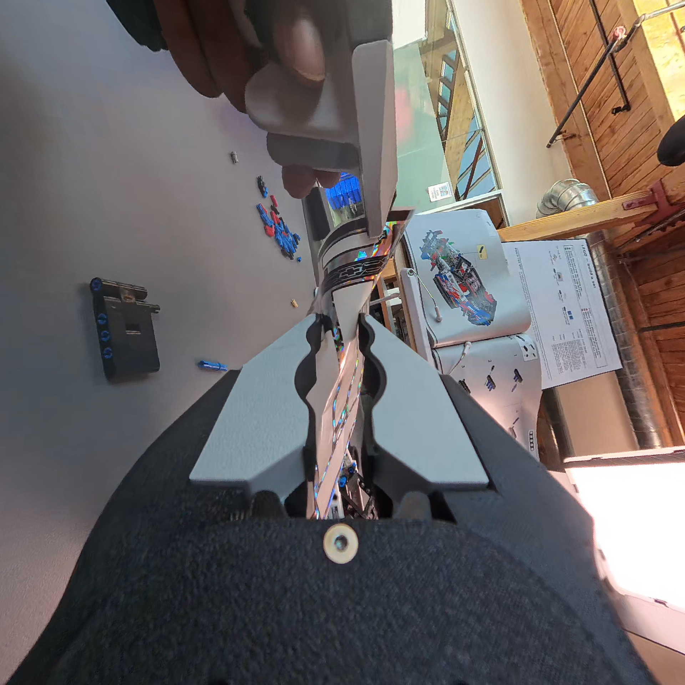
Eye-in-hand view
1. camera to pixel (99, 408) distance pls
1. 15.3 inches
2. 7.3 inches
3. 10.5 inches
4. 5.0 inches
4
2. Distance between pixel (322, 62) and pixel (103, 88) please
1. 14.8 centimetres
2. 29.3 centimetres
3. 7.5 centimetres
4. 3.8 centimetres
1
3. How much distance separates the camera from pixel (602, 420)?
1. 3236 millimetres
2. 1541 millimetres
1
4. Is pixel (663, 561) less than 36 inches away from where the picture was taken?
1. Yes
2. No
1
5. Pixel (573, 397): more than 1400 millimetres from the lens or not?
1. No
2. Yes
2
